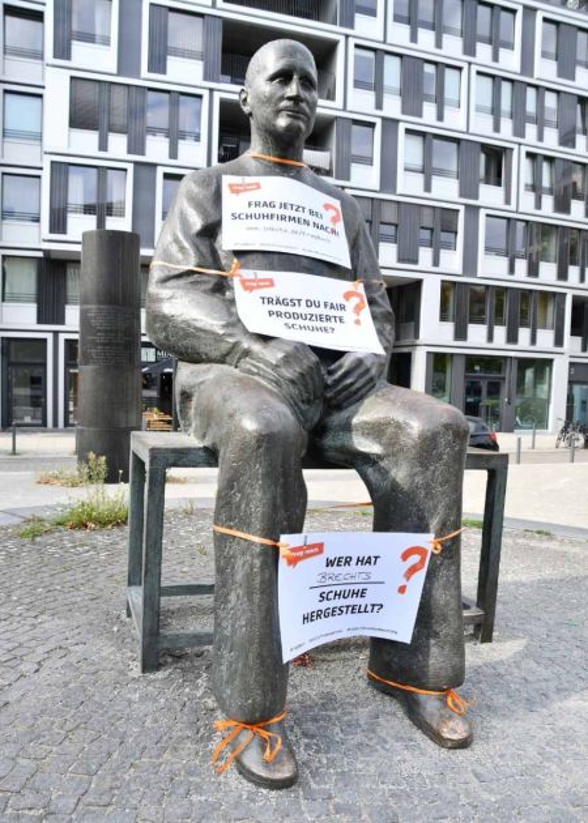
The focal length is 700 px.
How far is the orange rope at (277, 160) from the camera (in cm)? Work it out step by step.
Edges: (248, 155), (307, 165)
True size: about 24.3 cm
Size in pixels = sqrt((307 - 248)^2 + (165 - 155)^2) = 60 px
Distance from the camera = focal length * true size / size in pixels = 700 * 24.3 / 60 = 283.5 cm
